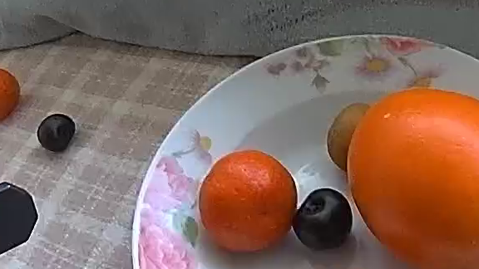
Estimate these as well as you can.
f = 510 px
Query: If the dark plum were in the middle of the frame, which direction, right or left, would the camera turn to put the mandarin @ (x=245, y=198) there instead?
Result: Right
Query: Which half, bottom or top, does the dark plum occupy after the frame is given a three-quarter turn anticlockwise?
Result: Top
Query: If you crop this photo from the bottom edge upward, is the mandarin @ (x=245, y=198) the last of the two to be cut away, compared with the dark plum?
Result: No
